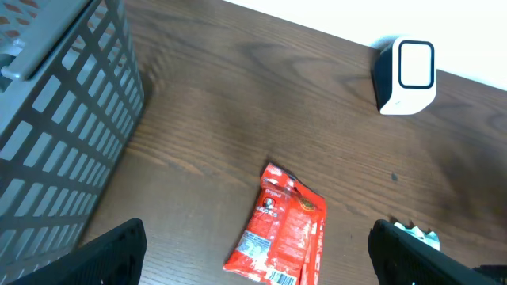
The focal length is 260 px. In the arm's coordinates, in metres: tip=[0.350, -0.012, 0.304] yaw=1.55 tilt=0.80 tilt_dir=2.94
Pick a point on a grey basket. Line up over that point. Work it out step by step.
Grey basket: pixel (73, 94)
Going straight down, the gripper lands at: (216, 231)
Offset right in the image ≈ -0.131 m
Offset up in the image ≈ 0.104 m
Image right, in the arm's axes = (cos(yaw), sin(yaw)) = (cos(1.55), sin(1.55)) = (0.021, 1.000)
Image up, in the arm's axes = (-sin(yaw), cos(yaw)) = (-1.000, 0.021)
Move = offset right * image right + offset up * image up = -0.131 * (0.021, 1.000) + 0.104 * (-1.000, 0.021) = (-0.107, -0.129) m
Target = tip + move = (0.350, -0.012) + (-0.107, -0.129) = (0.243, -0.141) m
Length of the move = sqrt((-0.107)^2 + (-0.129)^2) = 0.168 m
Lined up to begin with (within 0.02 m)? 0.168 >= 0.02, so no
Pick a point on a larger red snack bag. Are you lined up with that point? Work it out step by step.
Larger red snack bag: pixel (277, 254)
Going straight down, the gripper lands at: (216, 231)
Offset right in the image ≈ 0.086 m
Offset up in the image ≈ -0.031 m
Image right, in the arm's axes = (cos(yaw), sin(yaw)) = (cos(1.55), sin(1.55)) = (0.021, 1.000)
Image up, in the arm's axes = (-sin(yaw), cos(yaw)) = (-1.000, 0.021)
Move = offset right * image right + offset up * image up = 0.086 * (0.021, 1.000) + (-0.031) * (-1.000, 0.021) = (0.033, 0.085) m
Target = tip + move = (0.350, -0.012) + (0.033, 0.085) = (0.383, 0.073) m
Length of the move = sqrt(0.033^2 + 0.085^2) = 0.091 m
Lined up (within 0.02 m)? 0.091 >= 0.02, so no
